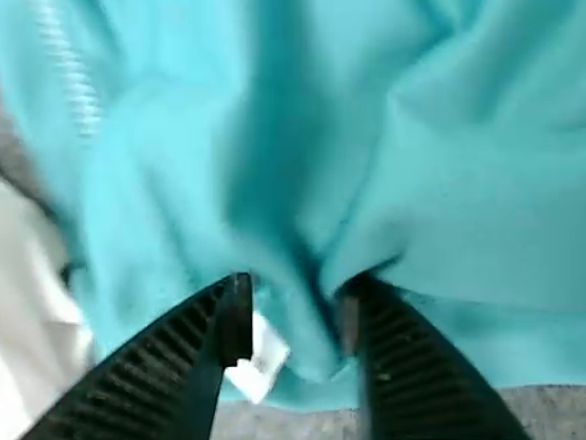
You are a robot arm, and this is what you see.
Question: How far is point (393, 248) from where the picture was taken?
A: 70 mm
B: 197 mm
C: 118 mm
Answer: C

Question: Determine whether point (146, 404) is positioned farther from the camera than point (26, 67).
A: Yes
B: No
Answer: B

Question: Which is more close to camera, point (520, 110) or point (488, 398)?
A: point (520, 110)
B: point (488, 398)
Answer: B

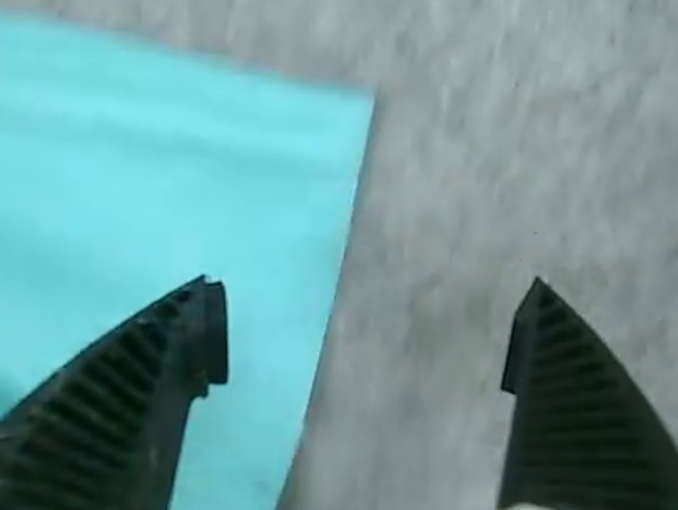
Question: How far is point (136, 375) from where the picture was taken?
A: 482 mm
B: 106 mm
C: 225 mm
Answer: B

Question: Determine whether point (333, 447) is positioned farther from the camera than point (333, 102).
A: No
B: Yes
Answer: B

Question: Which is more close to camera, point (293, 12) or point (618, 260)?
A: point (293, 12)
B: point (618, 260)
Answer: A

